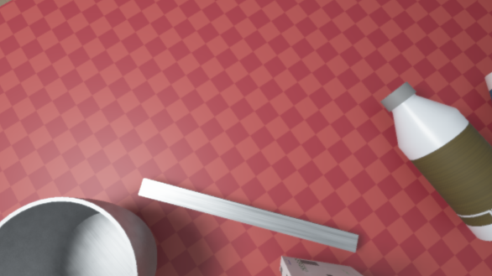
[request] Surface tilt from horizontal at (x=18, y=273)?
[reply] 82°.
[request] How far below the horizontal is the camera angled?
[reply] 79°.
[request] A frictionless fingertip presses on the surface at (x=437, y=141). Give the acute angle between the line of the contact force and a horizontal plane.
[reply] 58°.
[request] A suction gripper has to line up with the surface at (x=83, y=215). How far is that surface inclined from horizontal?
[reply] 74°.
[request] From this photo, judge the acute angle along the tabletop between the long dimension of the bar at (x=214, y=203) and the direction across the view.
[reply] 15°.
